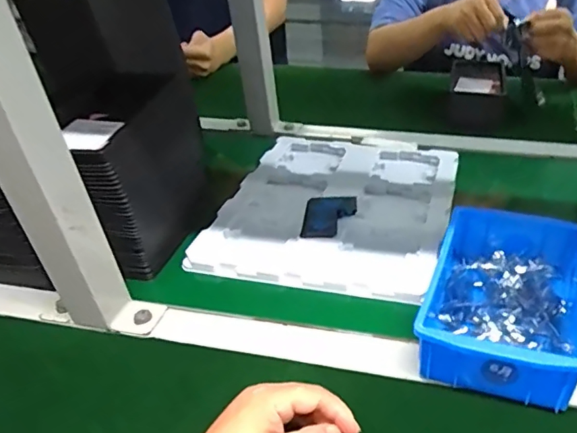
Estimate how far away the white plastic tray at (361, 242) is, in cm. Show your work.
Edge pixels: (193, 240), (433, 273)
Real size ≈ 31.0 cm
Size in pixels = √((433 − 193)² + (273 − 240)²) = 242 px
Focal length ≈ 500 px
Distance from the camera = focal length × real size / size in pixels = 500 × 31.0 / 242 = 64.0 cm
